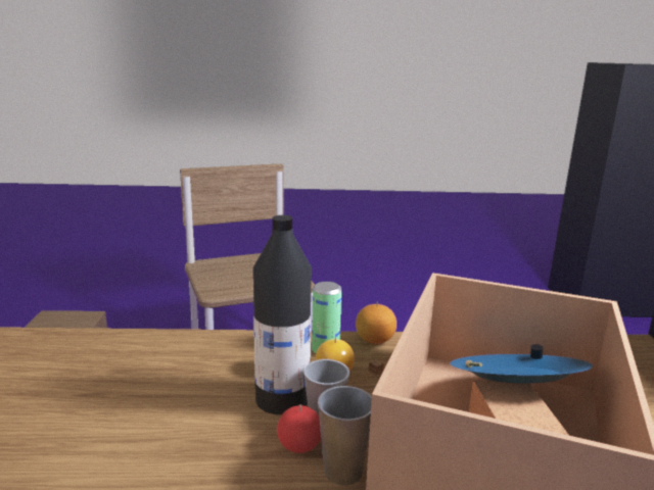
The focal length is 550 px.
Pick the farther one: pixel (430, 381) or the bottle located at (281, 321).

pixel (430, 381)

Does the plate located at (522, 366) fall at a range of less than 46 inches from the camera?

yes

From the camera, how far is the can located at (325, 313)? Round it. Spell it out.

forty inches

